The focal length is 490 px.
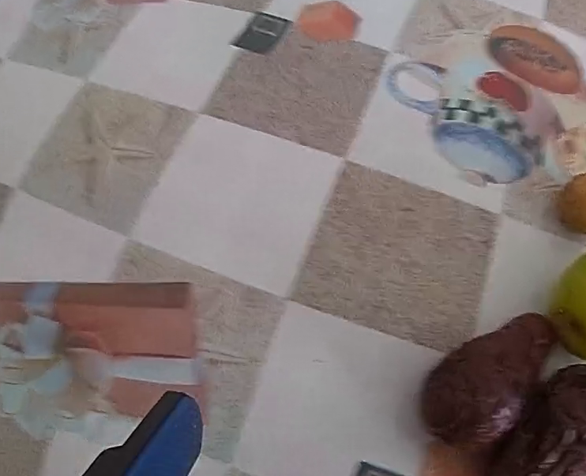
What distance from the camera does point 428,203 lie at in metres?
0.178

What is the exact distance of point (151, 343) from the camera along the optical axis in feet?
0.528

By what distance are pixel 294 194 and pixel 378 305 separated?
52 millimetres

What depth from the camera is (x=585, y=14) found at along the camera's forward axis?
215 mm

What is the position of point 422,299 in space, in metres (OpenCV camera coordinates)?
(0.045, 0.022, 0.164)

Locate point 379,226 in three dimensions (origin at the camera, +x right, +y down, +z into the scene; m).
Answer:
(0.031, -0.004, 0.175)

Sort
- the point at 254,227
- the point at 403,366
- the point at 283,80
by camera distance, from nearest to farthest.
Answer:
1. the point at 403,366
2. the point at 254,227
3. the point at 283,80

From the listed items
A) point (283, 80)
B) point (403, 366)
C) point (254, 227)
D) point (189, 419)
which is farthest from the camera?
point (283, 80)

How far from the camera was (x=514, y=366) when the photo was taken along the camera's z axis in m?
0.128

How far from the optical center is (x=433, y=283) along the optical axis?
16.6 cm

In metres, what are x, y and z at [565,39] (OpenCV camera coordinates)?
(0.136, -0.106, 0.207)

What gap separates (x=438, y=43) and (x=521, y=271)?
4.48 inches

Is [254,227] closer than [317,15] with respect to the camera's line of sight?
Yes

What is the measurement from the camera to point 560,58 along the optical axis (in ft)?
0.667

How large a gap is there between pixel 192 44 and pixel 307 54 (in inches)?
2.16

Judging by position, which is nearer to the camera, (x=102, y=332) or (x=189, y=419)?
(x=189, y=419)

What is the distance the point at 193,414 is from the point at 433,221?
0.113 meters

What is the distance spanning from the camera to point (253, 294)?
167 mm

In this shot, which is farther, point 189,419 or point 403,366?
point 403,366

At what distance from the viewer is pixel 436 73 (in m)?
0.200

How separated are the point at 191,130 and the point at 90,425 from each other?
0.390 ft

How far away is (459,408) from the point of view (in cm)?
12.3

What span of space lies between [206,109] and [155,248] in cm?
6.3
